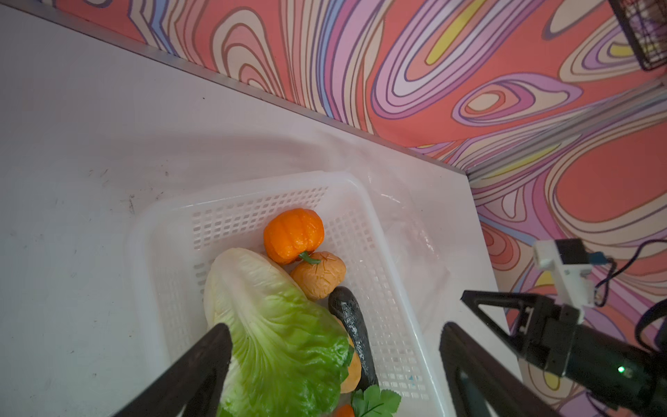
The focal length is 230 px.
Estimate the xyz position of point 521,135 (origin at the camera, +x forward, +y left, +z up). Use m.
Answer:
(0.646, -0.517, 0.181)

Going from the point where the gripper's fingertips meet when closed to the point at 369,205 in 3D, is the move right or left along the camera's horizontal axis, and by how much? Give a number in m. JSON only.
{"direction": "right", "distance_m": 0.048}

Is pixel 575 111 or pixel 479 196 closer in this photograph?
pixel 575 111

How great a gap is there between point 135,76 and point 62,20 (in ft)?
0.333

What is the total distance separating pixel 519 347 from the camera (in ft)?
0.826

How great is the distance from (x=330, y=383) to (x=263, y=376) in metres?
0.056

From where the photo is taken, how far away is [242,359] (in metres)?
0.195

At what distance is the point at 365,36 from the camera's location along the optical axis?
0.383 metres

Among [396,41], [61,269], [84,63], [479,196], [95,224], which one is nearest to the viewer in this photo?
[61,269]

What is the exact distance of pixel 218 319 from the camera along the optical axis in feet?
0.721

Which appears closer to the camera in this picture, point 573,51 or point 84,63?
point 84,63

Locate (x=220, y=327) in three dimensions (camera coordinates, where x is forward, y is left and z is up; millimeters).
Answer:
(90, 44, -44)

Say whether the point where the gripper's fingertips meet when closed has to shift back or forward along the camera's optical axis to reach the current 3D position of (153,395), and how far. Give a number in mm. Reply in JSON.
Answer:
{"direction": "back", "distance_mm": 34}

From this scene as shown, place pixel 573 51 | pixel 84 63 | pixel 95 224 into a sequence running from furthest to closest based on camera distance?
1. pixel 573 51
2. pixel 84 63
3. pixel 95 224

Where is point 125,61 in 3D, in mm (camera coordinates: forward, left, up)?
(321, 290, 185)

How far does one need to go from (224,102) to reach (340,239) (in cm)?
28.2

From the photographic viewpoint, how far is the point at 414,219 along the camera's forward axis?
1.786ft

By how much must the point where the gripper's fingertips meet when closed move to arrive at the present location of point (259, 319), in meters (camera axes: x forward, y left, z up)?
(0.117, 0.068, -0.047)

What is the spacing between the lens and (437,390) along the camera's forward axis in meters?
0.290

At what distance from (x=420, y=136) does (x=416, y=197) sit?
161 mm

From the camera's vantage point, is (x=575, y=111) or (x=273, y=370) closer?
(x=273, y=370)

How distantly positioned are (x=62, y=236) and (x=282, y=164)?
0.878 feet

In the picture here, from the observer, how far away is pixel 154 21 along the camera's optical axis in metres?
0.333

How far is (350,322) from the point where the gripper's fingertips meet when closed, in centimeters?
25.3

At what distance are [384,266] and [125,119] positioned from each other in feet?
1.253

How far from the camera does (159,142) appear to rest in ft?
1.017

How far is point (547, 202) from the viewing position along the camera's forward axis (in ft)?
2.055
